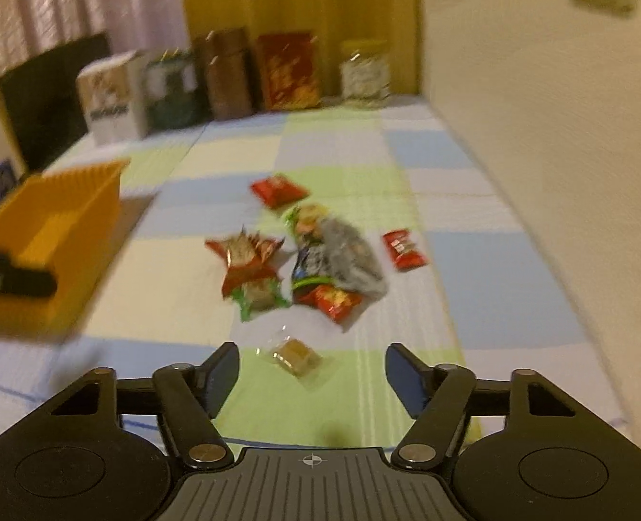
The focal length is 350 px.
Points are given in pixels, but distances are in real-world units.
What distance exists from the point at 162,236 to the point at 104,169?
16.5 cm

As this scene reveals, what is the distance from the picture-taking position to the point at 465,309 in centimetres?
27.8

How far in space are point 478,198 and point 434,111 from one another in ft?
1.09

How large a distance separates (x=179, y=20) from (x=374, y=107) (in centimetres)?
127.1

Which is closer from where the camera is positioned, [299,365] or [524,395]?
[524,395]

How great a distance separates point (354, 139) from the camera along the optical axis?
0.56 meters

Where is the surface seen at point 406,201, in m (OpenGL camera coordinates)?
(0.101, 0.069, -0.407)

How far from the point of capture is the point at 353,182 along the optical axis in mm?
449

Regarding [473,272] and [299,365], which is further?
[473,272]

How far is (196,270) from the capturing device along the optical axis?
33.8cm

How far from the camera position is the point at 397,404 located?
0.722 feet

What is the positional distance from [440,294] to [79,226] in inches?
14.67

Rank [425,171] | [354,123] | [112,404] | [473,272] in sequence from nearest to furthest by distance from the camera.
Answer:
[112,404] → [473,272] → [425,171] → [354,123]

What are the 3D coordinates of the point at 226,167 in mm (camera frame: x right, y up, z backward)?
(-142, 141, -517)

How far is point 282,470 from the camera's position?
0.05 meters

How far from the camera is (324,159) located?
1.663 feet

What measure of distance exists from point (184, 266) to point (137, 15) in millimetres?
1615

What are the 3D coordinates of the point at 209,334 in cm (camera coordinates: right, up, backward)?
(-9.0, -6.0, -27.7)

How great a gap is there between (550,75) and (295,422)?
37.2 centimetres

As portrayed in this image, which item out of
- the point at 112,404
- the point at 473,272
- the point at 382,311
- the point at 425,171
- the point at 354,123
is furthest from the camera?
the point at 354,123

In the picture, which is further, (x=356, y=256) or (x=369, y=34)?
(x=369, y=34)

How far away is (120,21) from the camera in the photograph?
4.080 feet

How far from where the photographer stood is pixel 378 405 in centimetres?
22.1
